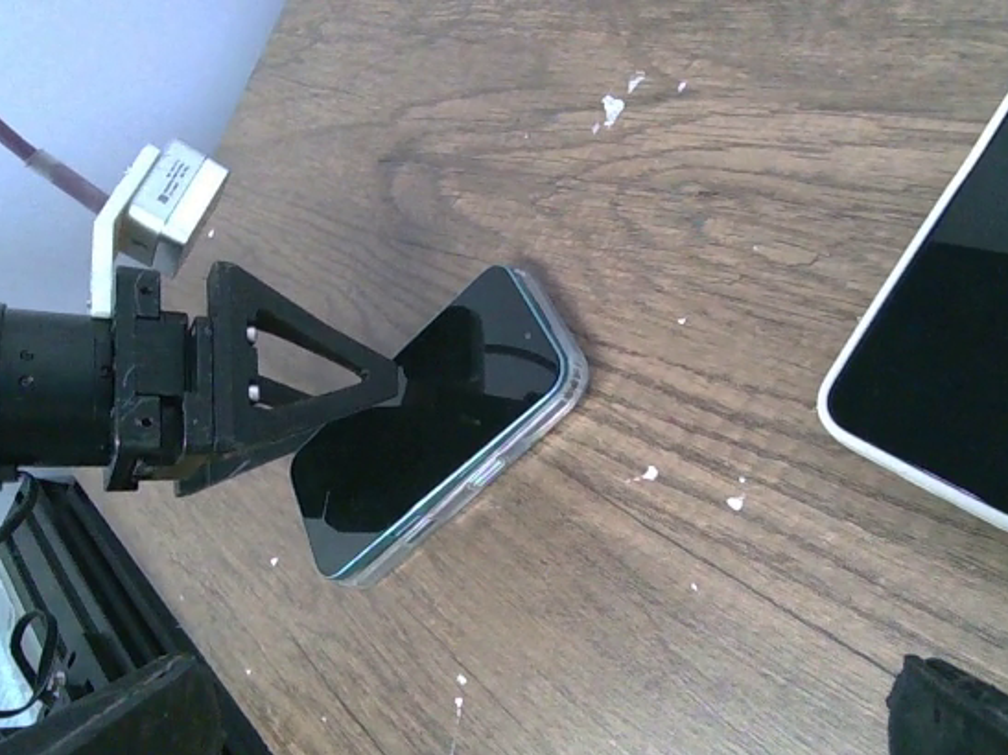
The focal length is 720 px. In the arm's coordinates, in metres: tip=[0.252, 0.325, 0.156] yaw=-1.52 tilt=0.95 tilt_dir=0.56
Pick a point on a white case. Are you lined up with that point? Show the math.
White case: at (988, 350)
Where the gripper would land if lowered vertically: (832, 702)
Gap right in the picture ≈ 0.057 m
Gap up in the picture ≈ 0.089 m
Picture right, in the arm's axes = (cos(yaw), sin(yaw)) = (cos(-1.52), sin(-1.52)) = (0.051, -0.999)
Picture up, in the arm's axes = (-sin(yaw), cos(yaw)) = (0.999, 0.051)
Move = gap right * picture right + gap up * picture up = 0.057 * (0.051, -0.999) + 0.089 * (0.999, 0.051) = (0.092, -0.052) m
Target = tip + move = (0.252, 0.325) + (0.092, -0.052) = (0.344, 0.273) m
Distance to move = sqrt(0.092^2 + (-0.052)^2) = 0.106 m
Lined up (within 0.02 m)? 0.106 >= 0.02, so no
